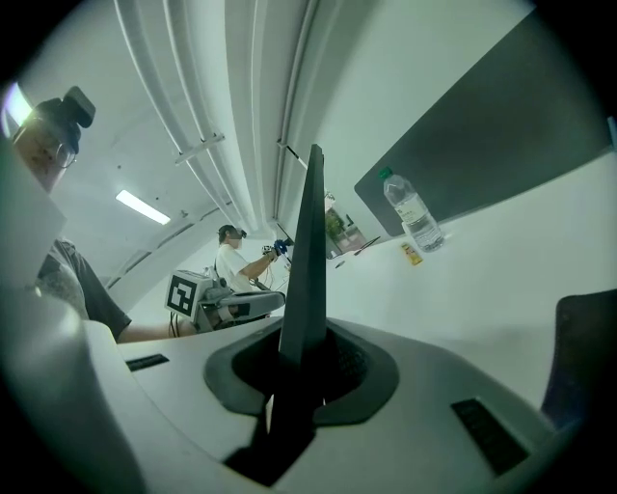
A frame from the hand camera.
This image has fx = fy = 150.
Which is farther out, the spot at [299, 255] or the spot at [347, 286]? The spot at [347, 286].
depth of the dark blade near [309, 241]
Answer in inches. 3.9 inches.
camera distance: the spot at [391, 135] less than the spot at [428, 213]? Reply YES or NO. NO.
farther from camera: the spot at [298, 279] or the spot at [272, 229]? The spot at [272, 229].
